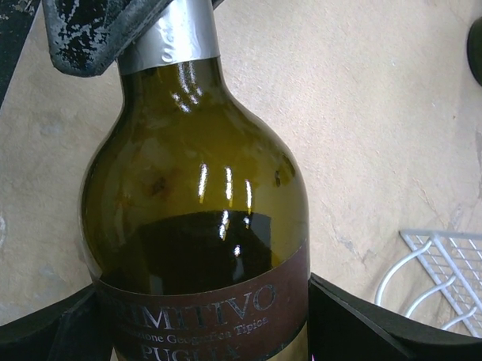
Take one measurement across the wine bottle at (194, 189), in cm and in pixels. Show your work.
Real span: about 6.4 cm
Opposite edges: (82, 191), (304, 189)
Span in the image = sqrt((304 - 82)^2 + (191 - 189)^2) = 222 px
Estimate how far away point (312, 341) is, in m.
0.123
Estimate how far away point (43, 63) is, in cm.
17.0
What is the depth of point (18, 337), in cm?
7.1
